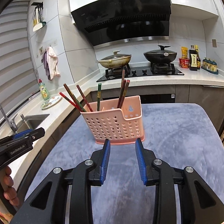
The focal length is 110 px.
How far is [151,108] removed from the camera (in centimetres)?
50.1

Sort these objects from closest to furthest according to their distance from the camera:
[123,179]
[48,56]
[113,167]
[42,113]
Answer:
1. [123,179]
2. [113,167]
3. [42,113]
4. [48,56]

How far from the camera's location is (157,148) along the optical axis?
0.987ft

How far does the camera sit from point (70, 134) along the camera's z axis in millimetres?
485

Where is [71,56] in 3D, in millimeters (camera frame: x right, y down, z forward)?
(-369, -497, 818)

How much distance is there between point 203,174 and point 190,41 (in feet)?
4.504

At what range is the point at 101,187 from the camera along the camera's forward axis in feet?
0.791

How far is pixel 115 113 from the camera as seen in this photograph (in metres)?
0.293

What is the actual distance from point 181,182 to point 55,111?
68.0 centimetres

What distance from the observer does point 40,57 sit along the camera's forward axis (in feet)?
2.635

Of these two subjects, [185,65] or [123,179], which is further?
[185,65]

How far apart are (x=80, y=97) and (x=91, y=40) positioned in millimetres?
787

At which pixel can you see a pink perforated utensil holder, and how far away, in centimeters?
(115,127), 32.5 centimeters

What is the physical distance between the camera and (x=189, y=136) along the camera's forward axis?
0.292 m

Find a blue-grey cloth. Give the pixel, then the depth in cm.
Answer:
(173, 138), 31.2 cm

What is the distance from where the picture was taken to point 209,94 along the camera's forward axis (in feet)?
1.928

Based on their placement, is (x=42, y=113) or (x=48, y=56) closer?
(x=42, y=113)

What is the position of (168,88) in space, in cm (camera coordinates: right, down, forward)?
(40.7, -18.1, 69.0)

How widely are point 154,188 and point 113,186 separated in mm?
109
